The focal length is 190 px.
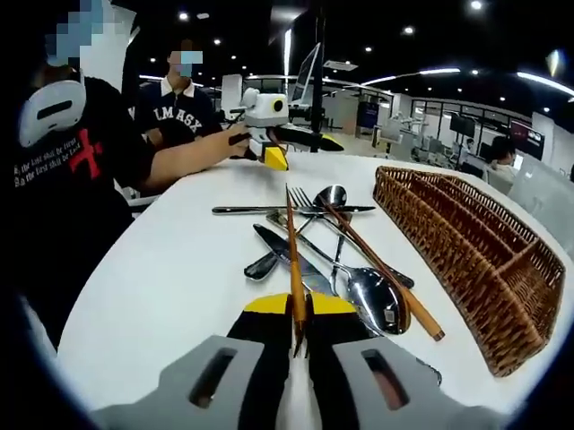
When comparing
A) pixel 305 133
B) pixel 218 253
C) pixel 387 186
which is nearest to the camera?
pixel 218 253

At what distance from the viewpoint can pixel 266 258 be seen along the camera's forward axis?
0.16m

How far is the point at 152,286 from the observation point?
12.1cm

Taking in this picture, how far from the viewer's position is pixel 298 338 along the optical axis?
0.273ft

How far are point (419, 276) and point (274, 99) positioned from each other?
317 mm

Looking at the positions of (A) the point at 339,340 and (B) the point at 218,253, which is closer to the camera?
(A) the point at 339,340

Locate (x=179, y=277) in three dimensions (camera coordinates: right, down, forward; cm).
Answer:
(-10.5, 6.2, 13.8)

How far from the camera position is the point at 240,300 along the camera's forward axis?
12.8 cm

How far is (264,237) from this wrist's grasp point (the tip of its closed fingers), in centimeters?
7.8

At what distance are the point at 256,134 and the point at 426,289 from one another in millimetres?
312

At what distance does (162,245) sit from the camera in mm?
169

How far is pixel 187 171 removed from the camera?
1.161ft

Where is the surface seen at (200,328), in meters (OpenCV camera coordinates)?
(-0.068, 0.085, 0.101)

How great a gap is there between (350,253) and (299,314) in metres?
0.11

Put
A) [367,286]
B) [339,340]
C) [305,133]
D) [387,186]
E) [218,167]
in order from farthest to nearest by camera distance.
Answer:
[218,167] > [305,133] > [387,186] > [367,286] > [339,340]

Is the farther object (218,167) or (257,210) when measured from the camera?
(218,167)

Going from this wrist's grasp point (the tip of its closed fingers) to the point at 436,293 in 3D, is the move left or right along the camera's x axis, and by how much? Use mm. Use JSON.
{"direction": "right", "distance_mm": 121}

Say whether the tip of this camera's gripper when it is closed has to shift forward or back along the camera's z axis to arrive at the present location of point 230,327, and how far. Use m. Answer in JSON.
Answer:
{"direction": "back", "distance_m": 0.021}

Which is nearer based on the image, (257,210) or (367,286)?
(367,286)

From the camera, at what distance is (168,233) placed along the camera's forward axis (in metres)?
0.19

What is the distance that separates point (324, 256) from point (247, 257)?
0.07 meters

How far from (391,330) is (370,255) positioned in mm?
83

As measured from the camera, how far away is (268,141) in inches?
10.86

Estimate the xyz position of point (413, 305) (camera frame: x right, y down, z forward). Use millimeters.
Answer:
(98, 82, 121)

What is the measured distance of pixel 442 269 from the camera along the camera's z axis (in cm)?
14.2

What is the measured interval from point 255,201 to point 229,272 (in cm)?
13.8

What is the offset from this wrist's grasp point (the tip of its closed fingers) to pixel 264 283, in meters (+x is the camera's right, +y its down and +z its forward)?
(-0.038, 0.007, 0.019)
